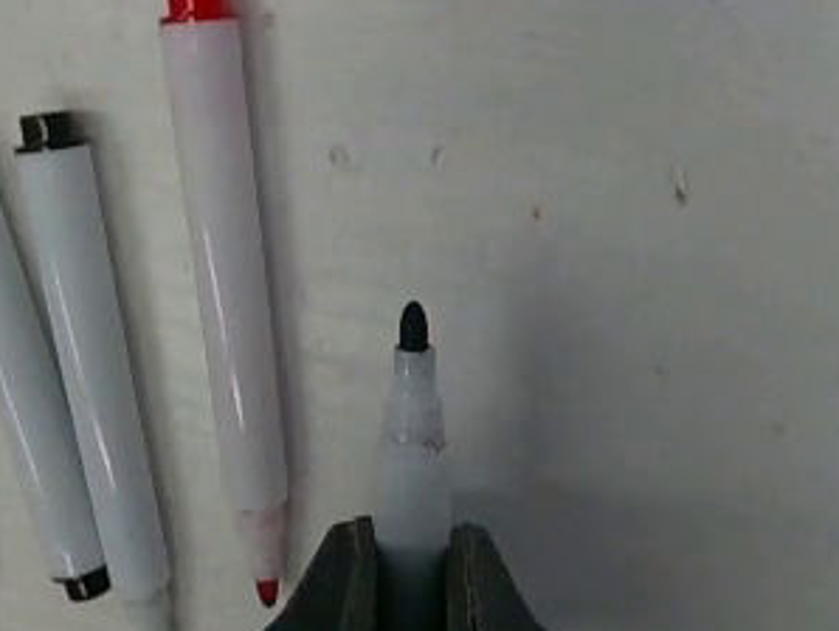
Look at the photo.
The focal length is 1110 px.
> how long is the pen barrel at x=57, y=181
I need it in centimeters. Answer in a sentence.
Tip to tip, the pen barrel at x=57, y=181 measures about 6.8 cm.
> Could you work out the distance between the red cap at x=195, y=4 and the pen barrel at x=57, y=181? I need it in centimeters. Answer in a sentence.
The direct distance between the red cap at x=195, y=4 and the pen barrel at x=57, y=181 works out to 3.2 cm.
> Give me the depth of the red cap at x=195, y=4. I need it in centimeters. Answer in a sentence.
From the viewpoint of this photo, the red cap at x=195, y=4 is 13.7 cm away.
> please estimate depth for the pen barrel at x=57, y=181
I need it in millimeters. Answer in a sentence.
Measured from the camera, the pen barrel at x=57, y=181 is 150 mm away.
